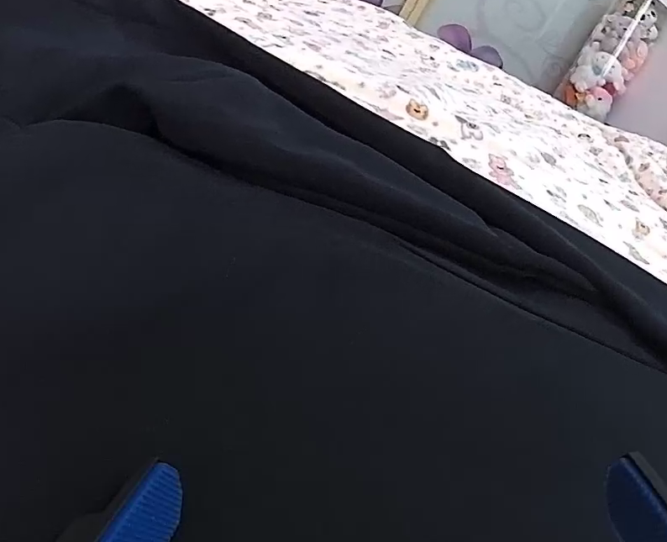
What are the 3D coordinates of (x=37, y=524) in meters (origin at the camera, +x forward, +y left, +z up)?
(0.085, 0.063, -0.050)

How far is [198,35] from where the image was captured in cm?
34.0

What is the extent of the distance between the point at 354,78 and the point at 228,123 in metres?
0.302

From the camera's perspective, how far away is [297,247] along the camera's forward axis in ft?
0.638

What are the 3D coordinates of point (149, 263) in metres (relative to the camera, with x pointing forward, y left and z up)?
(0.156, 0.058, 0.003)

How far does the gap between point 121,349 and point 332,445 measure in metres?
0.062

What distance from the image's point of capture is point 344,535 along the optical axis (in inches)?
4.52

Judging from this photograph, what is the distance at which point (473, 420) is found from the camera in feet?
0.541

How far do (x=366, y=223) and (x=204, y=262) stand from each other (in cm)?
9.9

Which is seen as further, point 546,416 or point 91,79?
point 91,79

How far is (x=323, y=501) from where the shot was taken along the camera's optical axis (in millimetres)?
120

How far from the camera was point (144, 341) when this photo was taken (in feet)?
0.434

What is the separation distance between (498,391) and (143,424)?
12.9 cm

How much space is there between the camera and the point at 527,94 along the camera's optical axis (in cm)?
106.7

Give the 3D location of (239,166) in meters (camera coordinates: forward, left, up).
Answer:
(0.231, 0.043, 0.048)

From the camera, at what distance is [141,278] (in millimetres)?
149

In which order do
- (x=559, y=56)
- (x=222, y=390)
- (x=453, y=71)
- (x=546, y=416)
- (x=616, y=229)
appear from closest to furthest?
(x=222, y=390), (x=546, y=416), (x=616, y=229), (x=453, y=71), (x=559, y=56)

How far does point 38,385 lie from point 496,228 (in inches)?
9.86

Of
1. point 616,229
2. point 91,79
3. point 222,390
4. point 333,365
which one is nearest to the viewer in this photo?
point 222,390

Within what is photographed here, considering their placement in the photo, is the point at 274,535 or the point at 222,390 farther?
the point at 222,390

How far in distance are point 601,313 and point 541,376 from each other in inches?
4.68

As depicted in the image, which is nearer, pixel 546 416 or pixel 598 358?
pixel 546 416

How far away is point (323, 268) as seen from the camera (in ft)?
0.626
